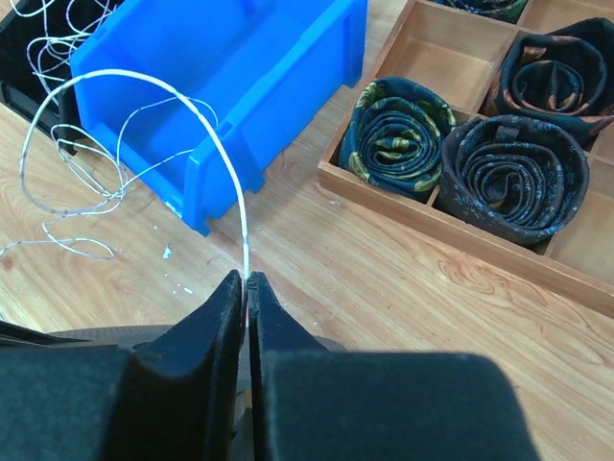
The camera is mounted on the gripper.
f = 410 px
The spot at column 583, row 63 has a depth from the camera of 32 cm.
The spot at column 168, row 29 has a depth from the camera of 35 cm.
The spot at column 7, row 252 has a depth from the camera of 39 cm.
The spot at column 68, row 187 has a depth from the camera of 40 cm.
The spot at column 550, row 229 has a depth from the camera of 28 cm.
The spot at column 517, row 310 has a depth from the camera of 34 cm.
